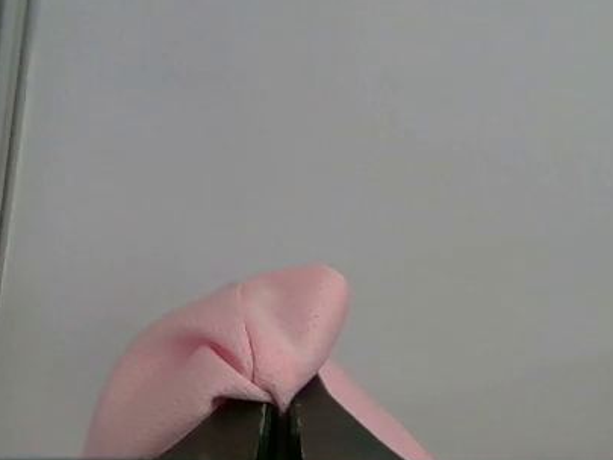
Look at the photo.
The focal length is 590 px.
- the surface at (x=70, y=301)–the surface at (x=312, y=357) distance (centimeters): 43.6
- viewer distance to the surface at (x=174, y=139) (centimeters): 45.6
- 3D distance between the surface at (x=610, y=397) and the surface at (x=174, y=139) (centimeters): 47.0
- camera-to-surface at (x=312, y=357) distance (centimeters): 11.5
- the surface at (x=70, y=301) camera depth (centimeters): 49.9
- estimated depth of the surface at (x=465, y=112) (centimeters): 46.4
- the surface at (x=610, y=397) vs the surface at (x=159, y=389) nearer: surface at (x=159, y=389)
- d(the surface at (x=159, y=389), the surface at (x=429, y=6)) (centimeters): 38.9
